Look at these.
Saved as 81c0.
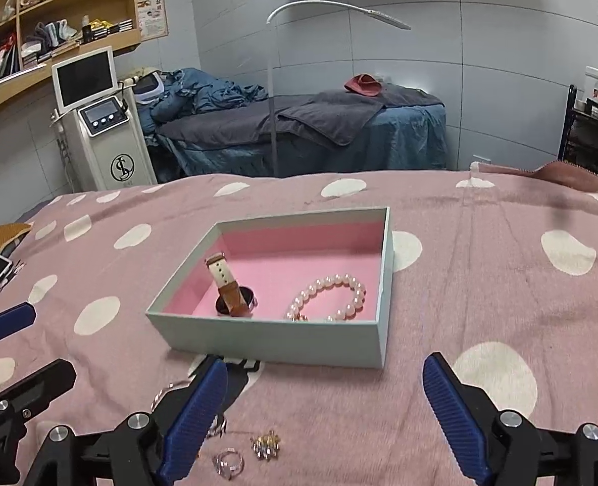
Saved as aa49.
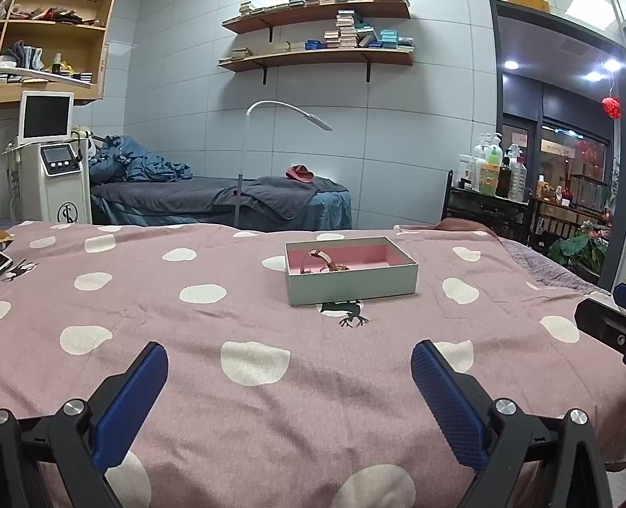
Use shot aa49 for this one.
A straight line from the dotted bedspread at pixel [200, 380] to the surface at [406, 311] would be 28.4 cm long.
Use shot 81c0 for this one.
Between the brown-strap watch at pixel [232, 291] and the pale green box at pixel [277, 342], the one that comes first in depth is the pale green box.
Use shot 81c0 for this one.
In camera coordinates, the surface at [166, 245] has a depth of 42.0 cm.
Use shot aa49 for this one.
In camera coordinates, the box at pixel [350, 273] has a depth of 43.5 cm.
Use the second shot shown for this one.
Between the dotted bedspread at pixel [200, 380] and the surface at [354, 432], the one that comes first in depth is the surface at [354, 432].
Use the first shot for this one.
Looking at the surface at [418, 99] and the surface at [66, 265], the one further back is the surface at [418, 99].
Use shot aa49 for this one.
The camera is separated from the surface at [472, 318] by 37.6 cm.
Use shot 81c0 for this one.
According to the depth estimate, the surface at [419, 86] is 122.7 cm from the camera.
